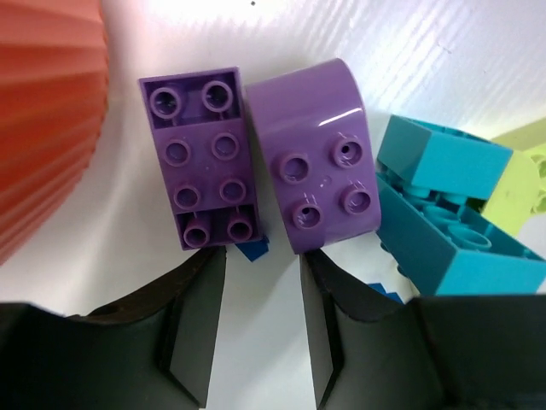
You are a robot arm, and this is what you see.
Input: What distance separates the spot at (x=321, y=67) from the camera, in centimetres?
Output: 9.9
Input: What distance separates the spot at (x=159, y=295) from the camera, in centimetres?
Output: 8.4
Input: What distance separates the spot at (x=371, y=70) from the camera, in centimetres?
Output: 12.5
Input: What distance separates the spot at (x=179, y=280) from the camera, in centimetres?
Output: 9.6
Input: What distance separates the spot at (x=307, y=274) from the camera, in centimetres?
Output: 11.1
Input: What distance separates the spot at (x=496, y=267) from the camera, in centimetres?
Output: 9.1
